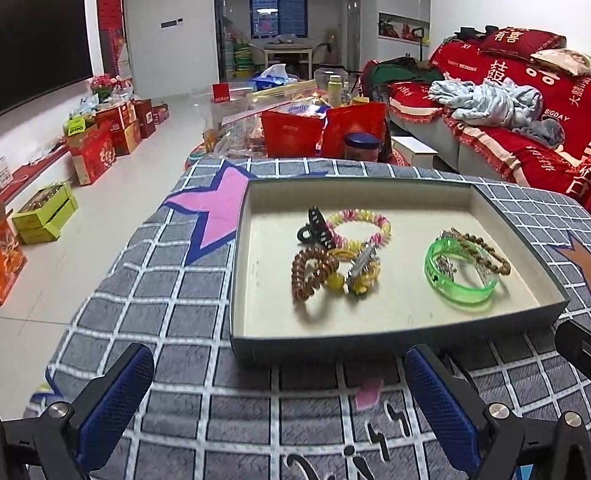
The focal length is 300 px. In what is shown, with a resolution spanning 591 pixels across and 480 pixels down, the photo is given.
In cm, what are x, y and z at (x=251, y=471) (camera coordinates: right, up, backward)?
(-2.2, -12.7, -13.0)

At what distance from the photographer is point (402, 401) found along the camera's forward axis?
16.6 centimetres

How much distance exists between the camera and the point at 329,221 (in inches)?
12.09

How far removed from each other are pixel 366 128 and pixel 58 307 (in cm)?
126.6

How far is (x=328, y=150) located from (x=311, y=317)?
591 millimetres

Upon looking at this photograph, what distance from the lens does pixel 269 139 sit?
2.509 feet

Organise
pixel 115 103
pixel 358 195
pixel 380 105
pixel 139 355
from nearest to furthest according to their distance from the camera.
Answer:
pixel 139 355 < pixel 358 195 < pixel 380 105 < pixel 115 103

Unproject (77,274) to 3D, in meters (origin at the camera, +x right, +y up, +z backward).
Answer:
(-0.928, -0.135, -1.043)

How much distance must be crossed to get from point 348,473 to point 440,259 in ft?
0.670

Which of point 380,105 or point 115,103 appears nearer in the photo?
point 380,105

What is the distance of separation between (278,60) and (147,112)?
3.727 m

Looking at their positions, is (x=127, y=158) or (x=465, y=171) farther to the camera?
(x=127, y=158)

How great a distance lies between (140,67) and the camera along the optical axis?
3696mm

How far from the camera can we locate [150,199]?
154.6cm

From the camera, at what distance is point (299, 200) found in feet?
1.122

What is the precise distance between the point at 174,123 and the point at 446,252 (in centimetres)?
321.9

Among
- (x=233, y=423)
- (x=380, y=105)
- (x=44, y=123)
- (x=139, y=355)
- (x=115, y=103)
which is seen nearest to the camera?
(x=139, y=355)

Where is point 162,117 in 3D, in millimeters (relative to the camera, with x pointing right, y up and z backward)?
(-1460, 1392, -2950)

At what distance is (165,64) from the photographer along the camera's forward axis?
12.419 ft

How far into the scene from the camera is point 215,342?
0.202 meters

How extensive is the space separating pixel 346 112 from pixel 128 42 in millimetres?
4683

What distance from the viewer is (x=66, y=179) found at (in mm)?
1640
